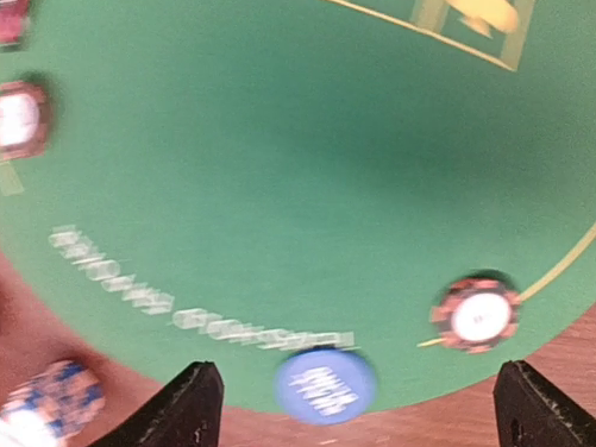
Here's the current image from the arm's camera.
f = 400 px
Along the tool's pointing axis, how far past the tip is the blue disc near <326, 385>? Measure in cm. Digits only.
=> 6.4
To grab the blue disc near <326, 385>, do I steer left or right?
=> left
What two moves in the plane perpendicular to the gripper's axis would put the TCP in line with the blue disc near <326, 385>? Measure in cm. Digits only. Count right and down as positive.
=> (-1.5, 8.5)
